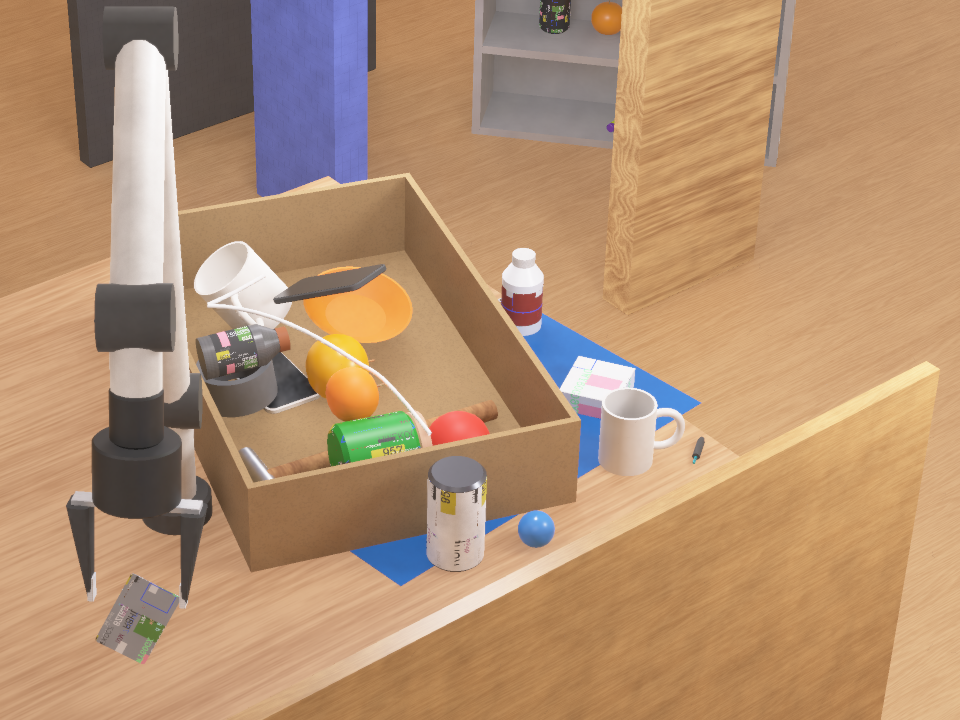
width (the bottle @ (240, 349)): 0.05 m.
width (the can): 0.06 m.
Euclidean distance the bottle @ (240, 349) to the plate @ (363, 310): 0.24 m.
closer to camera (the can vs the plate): The can.
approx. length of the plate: 0.13 m.
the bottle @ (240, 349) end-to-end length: 0.11 m.
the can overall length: 0.13 m.
